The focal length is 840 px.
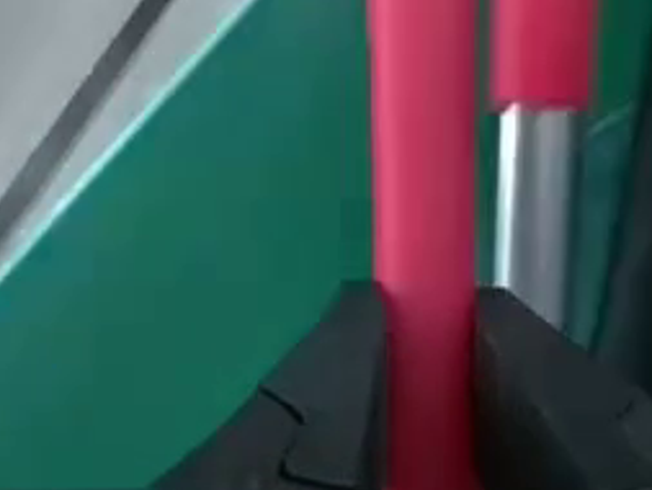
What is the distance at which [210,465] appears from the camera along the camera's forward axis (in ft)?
0.216

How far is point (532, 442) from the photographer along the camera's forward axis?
7.7 centimetres

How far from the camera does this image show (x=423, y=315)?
10.6 centimetres

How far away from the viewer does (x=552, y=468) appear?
0.072 m

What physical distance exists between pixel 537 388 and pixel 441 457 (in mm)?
29

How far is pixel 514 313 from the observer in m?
0.096

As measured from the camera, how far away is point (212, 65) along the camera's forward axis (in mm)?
193

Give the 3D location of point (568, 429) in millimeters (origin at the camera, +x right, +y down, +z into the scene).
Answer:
(20, 15, 69)

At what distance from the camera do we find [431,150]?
108 mm

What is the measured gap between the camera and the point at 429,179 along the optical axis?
4.22 inches

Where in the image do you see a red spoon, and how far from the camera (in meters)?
(423, 91), 0.109 meters

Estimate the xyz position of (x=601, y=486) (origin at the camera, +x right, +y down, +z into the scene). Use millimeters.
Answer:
(20, 18, 62)

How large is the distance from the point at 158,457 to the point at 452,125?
0.486ft

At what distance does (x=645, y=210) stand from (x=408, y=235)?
8.1 cm
